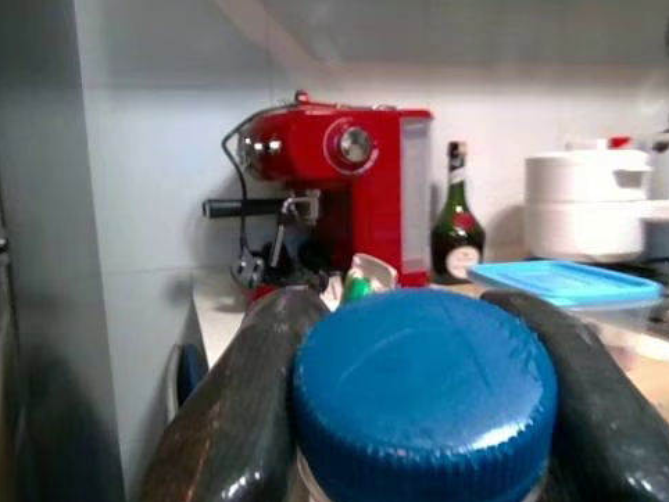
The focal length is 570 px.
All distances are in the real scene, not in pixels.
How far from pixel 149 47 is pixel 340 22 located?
0.978 ft

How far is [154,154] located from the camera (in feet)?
2.805

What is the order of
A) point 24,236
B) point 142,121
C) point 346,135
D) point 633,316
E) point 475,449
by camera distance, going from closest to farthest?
1. point 475,449
2. point 24,236
3. point 633,316
4. point 346,135
5. point 142,121

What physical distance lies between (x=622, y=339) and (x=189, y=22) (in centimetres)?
72.5

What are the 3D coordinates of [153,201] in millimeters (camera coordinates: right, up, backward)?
(-271, 74, -861)

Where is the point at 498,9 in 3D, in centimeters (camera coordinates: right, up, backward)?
(29.3, 43.0, -98.9)

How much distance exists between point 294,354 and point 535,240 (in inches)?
34.60

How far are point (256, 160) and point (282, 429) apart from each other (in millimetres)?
695

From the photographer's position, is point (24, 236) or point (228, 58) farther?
point (228, 58)

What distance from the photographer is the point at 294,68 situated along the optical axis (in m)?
0.898

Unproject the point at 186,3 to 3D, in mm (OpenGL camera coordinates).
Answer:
(-217, 367, -844)

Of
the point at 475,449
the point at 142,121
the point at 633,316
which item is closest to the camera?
the point at 475,449

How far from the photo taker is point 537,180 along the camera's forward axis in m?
0.873

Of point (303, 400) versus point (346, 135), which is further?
point (346, 135)

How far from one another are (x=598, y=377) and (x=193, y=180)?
856 millimetres

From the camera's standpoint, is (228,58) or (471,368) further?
(228,58)

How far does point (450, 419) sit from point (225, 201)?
0.738m

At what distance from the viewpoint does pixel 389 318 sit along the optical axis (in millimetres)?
76

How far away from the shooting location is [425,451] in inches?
2.26

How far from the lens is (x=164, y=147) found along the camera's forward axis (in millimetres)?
858

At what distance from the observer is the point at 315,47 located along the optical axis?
0.902 m

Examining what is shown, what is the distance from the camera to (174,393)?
0.820 m

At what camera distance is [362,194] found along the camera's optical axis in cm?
73.6
